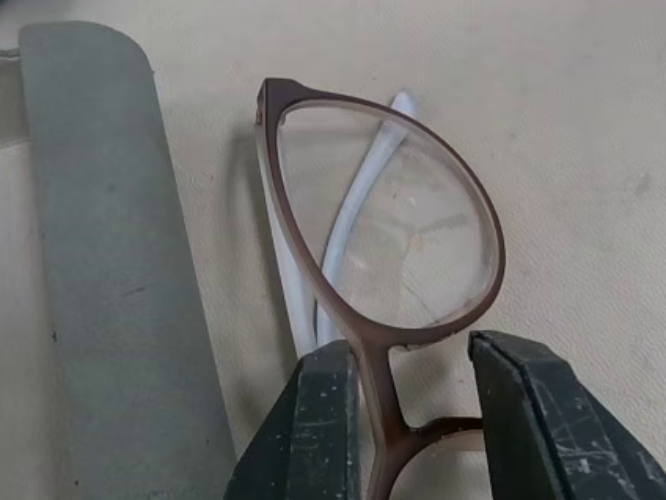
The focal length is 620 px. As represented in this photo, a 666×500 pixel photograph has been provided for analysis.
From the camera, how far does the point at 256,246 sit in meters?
0.13

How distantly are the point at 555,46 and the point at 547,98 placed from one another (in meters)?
0.01

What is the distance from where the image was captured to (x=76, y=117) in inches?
4.91

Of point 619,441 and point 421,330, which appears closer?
point 619,441

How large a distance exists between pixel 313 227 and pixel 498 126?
46mm

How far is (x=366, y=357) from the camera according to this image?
0.342 feet

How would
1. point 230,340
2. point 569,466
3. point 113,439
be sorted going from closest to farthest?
point 569,466, point 113,439, point 230,340

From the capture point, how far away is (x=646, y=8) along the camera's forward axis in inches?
5.54

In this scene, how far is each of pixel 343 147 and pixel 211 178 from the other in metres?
0.03

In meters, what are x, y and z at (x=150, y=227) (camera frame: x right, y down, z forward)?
(-0.034, -0.004, 0.117)

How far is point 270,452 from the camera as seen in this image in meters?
0.07

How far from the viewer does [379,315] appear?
0.12 m

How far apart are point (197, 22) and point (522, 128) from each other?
8.1 cm

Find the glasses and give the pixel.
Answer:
(395, 244)

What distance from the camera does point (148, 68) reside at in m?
0.13

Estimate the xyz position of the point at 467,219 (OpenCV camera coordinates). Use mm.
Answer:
(28, -6, 128)

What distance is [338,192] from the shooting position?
0.14 m

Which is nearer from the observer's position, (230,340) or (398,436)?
(398,436)
